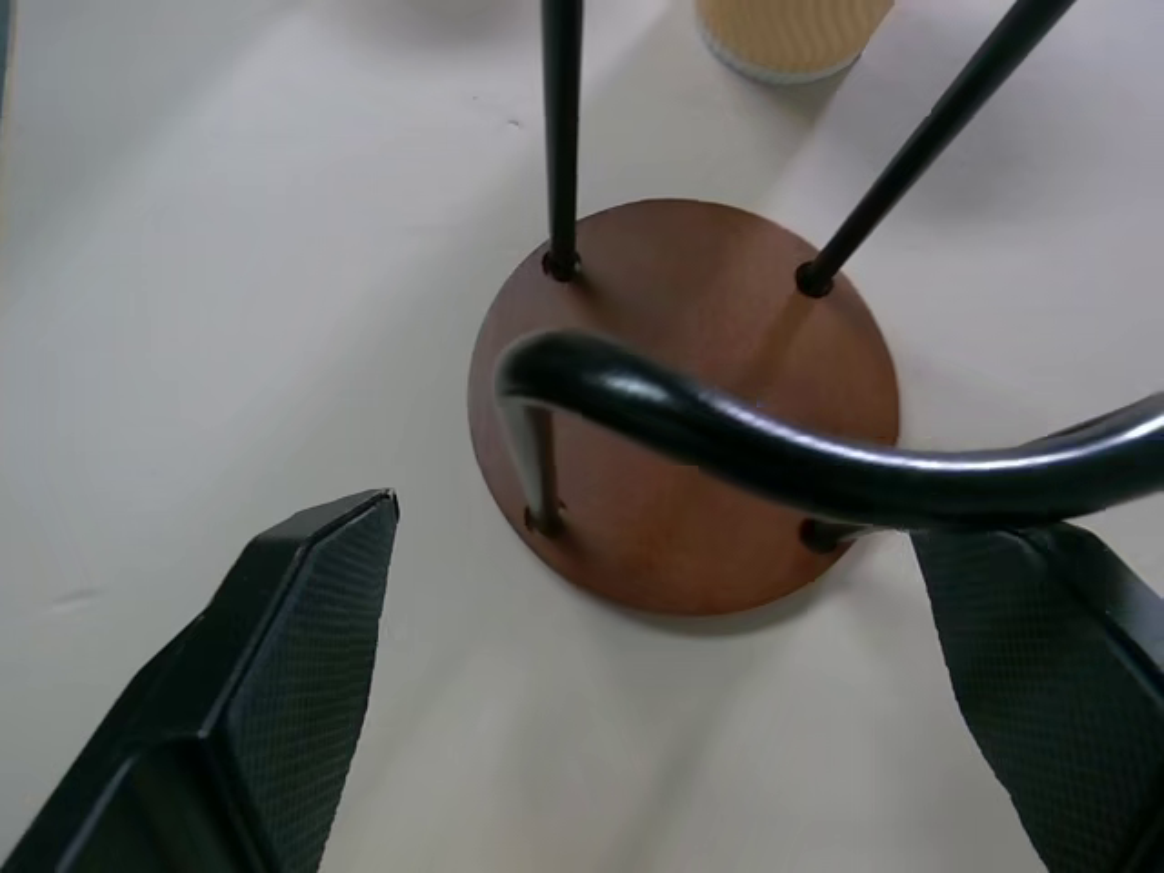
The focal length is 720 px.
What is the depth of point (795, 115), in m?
0.211
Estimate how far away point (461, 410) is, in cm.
18.2
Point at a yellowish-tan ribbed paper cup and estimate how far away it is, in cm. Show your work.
Position in the image: (795, 39)
Edge pixels: (704, 41), (868, 41)
Size in the image = 868 - 704 = 164 px
Real size ≈ 4.7 cm
Distance = focal length × real size / size in the image = 720 × 4.7 / 164 = 20.6 cm
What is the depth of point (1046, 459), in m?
0.060
